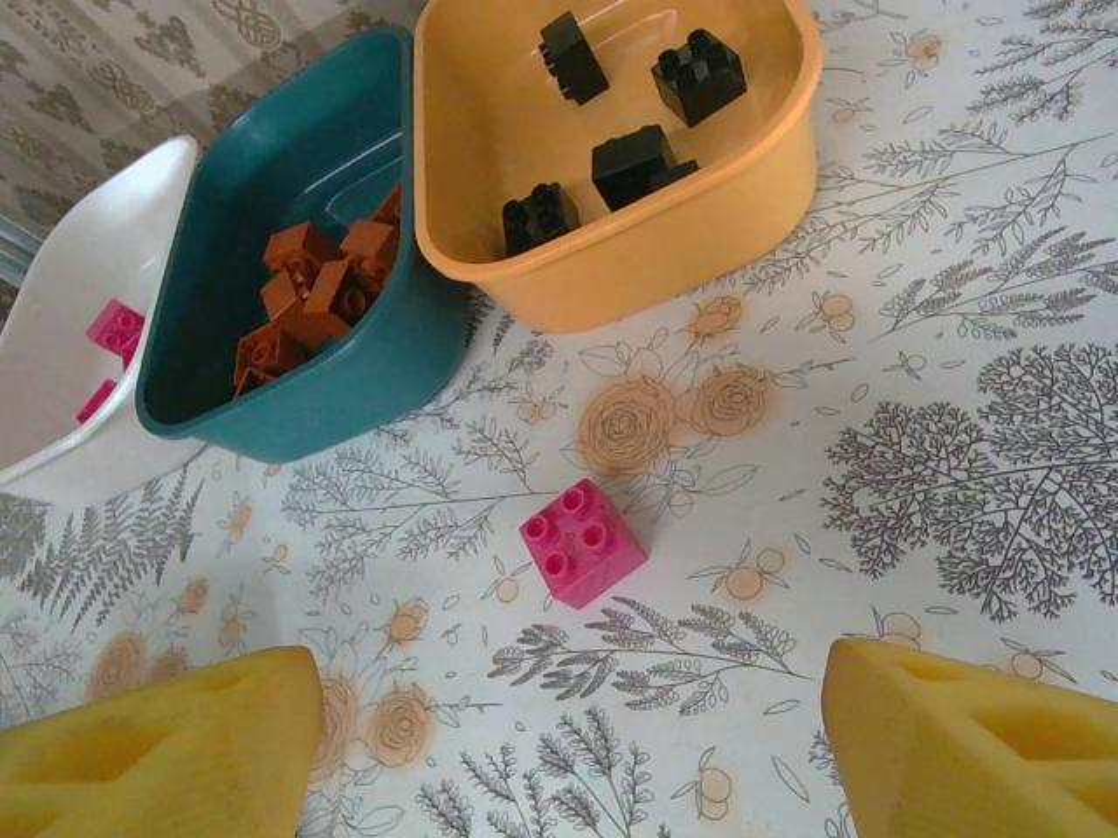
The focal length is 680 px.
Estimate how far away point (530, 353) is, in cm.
31.0
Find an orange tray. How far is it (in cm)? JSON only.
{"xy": [498, 131], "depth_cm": 38.5}
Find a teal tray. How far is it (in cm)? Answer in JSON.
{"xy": [320, 149], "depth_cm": 44.1}
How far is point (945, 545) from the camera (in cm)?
19.9
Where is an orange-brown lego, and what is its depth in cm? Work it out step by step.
Location: (301, 248)
Opposite edges: (286, 269), (321, 232)
Size in the image = sqrt((321 - 286)**2 + (269 - 232)**2) = 51 px
Actual size ~ 2.9 cm
Distance from the camera = focal length * actual size / size in the image = 680 * 2.9 / 51 = 38.7 cm
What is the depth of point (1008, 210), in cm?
23.6
